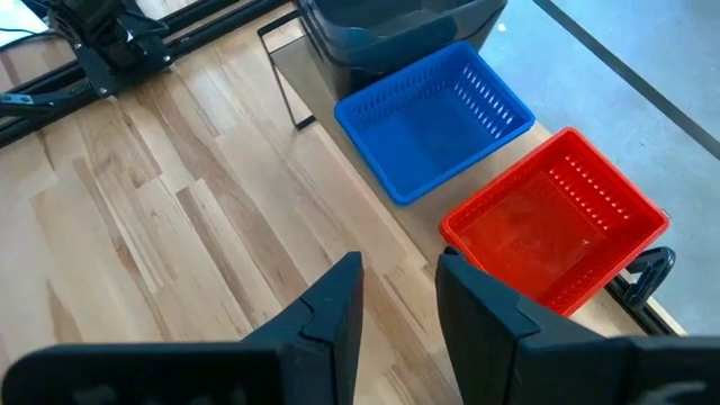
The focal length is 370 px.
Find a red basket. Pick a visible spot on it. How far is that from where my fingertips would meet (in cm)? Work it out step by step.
Where the fingertips would meet: pixel (402, 265), depth ~ 10.9 cm
Red basket: pixel (552, 225), depth ~ 35.2 cm
Ahead = object depth - fingertip depth = 35.2 - 10.9 = 24.3 cm
Right of the fingertips ~ 17.0 cm
Down from the fingertips ~ 0.3 cm
Total distance = sqrt(ahead**2 + right**2 + down**2) = sqrt(24.3**2 + 17.0**2 + 0.3**2) = 29.7 cm
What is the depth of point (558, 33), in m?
1.798
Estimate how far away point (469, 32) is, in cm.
38.6
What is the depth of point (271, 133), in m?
0.575
